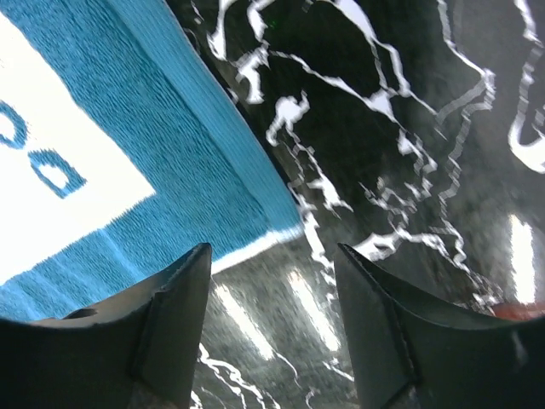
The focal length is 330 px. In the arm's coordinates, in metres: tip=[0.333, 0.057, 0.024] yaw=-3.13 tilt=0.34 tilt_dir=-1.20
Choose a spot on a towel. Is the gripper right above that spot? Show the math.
Towel: pixel (131, 162)
Spot straight below the gripper: (275, 232)
Error right in the image ≈ -0.065 m
Error up in the image ≈ 0.035 m
Image right, in the arm's axes = (cos(yaw), sin(yaw)) = (cos(-3.13), sin(-3.13)) = (-1.000, -0.012)
Image up, in the arm's axes = (-sin(yaw), cos(yaw)) = (0.012, -1.000)
Move = error right × image right + error up × image up = -0.065 × (-1.000, -0.012) + 0.035 × (0.012, -1.000) = (0.065, -0.034) m
Goal = tip + move = (0.333, 0.057) + (0.065, -0.034) = (0.398, 0.023) m
Distance to move = √(0.065² + (-0.034)²) = 0.073 m
Lined up (within 0.02 m)? 0.073 ≥ 0.02, so no
